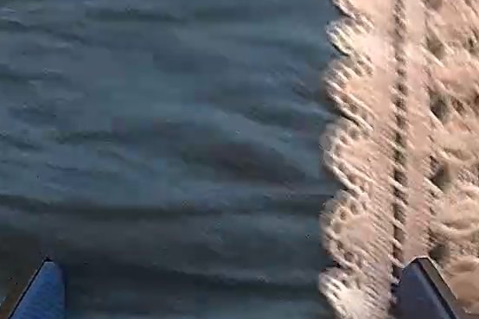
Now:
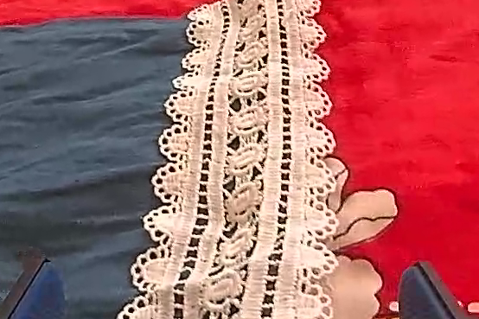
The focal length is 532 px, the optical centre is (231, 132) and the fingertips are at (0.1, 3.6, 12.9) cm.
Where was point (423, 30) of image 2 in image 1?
out of view
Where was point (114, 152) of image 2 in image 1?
[242, 144]
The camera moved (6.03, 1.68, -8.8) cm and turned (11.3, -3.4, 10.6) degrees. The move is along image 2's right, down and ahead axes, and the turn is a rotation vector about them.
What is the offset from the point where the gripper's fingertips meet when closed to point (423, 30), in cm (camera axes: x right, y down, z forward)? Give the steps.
In image 1: out of view, so can't triangulate
Depth by eye ≈ 25.4 cm
Right of the camera ≈ 9.7 cm
Down from the camera ≈ -5.2 cm
From the fingertips = (right, down, depth) − fingertips = (9.7, -5.2, 25.4) − (0.1, 3.6, 12.9) = (9.6, -8.8, 12.5) cm
Would closing now pinch that exact spot? no
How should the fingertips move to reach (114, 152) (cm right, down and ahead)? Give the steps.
In image 1: (242, 144)
Lens distortion: small
With the camera's turn undone = (242, 144) rotated by (-11.3, 3.4, -10.6) degrees = (286, 245)
Parallax in x = 286 − 114 = 172 px
Pixels from centre = 286 − 231 = 55 px
Depth = (focal length × move right − pixels from centre × move ahead) / parallax = (532 × 6.03 − 55 × (-8.8)) / 172 = (3207.96 − (-484)) / 172 = 3691.96 / 172 = 21.5 cm
Right of the camera = (x − centre x) × depth / focal length = (114 − 231) × 21.5 / 532 = -4.7 cm
Down from the camera = (y − centre y) × depth / focal length = (152 − 132) × 21.5 / 532 = 0.8 cm
From the fingertips = (right, down, depth) − fingertips = (-4.7, 0.8, 21.5) − (0.1, 3.6, 12.9) = (-4.8, -2.8, 8.6) cm
Would closing now pinch that exact spot? no
